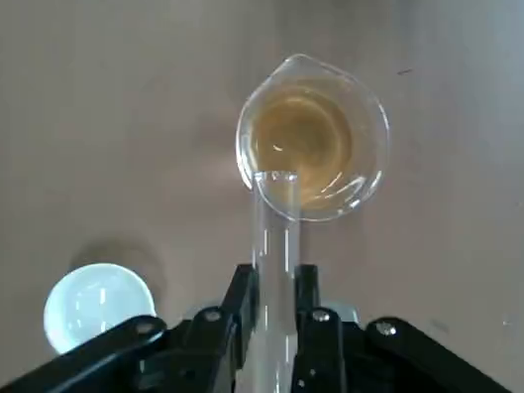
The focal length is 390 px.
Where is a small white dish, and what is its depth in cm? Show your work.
Location: (97, 296)
Endpoints: (44, 321), (144, 281)
Size in pixels = sqrt((144 - 44)**2 + (321 - 281)**2) = 108 px
True size ~ 6.5 cm
Distance = focal length * true size / size in pixels = 390 * 6.5 / 108 = 23.5 cm
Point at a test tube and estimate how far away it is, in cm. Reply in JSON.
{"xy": [275, 189], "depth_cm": 14.5}
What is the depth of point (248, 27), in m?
0.28
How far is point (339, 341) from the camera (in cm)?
9.6
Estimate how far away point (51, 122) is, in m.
0.26
